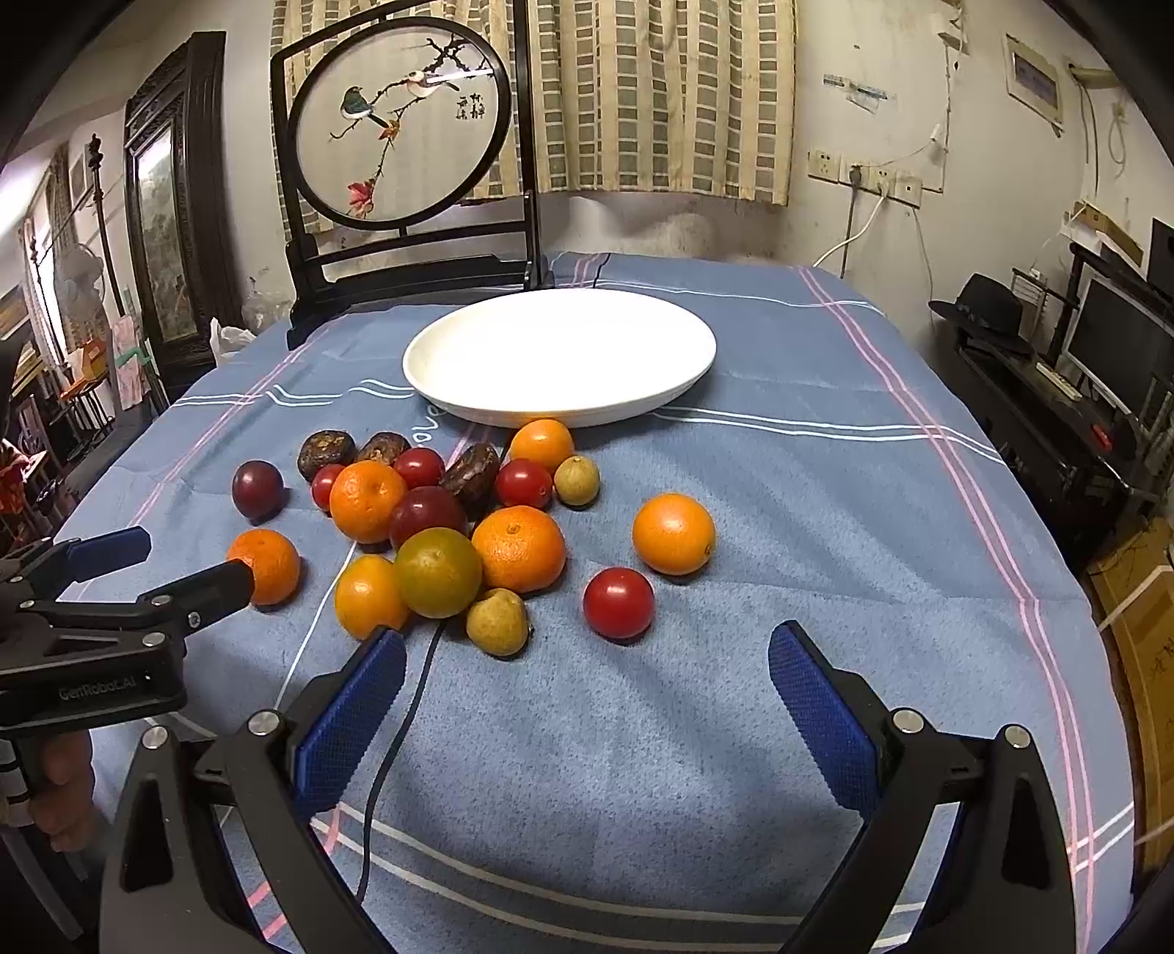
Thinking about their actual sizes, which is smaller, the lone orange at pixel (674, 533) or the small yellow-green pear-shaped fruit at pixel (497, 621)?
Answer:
small yellow-green pear-shaped fruit
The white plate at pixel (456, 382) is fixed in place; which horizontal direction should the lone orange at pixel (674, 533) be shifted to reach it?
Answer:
left
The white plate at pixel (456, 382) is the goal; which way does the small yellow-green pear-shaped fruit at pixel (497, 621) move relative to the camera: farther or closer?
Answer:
farther
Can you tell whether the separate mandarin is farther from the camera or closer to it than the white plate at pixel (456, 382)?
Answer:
closer
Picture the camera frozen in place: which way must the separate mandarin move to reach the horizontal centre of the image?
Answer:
right
